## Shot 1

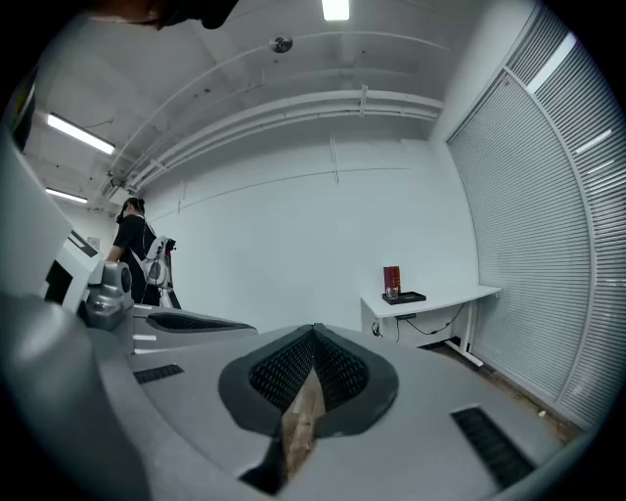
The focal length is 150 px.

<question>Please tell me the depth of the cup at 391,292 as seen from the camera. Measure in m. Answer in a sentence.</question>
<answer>The cup at 391,292 has a depth from the camera of 1.06 metres.</answer>
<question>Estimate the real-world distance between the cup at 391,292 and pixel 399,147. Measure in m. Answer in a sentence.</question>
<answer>The cup at 391,292 and pixel 399,147 sit about 1.77 metres from each other.</answer>
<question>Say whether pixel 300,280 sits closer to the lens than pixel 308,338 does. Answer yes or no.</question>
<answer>No</answer>
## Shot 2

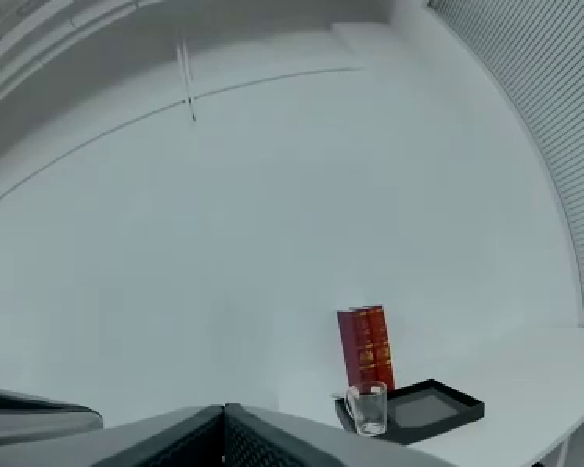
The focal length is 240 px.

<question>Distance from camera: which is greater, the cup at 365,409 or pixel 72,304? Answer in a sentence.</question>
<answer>Of the cup at 365,409 and pixel 72,304, the more remote from the camera is pixel 72,304.</answer>
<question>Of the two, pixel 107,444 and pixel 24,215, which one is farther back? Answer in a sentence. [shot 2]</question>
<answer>When pixel 107,444 and pixel 24,215 are compared by camera distance, the farther is pixel 24,215.</answer>
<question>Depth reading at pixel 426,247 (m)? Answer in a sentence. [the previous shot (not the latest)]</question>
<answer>The picture puts pixel 426,247 at a depth of 1.36 metres.</answer>
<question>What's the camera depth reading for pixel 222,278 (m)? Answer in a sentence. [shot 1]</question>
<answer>Pixel 222,278 sits 1.66 metres from the camera.</answer>
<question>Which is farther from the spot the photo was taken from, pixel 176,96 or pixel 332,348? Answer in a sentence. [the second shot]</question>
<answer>Of the pair pixel 176,96 and pixel 332,348, the one farther out is pixel 176,96.</answer>
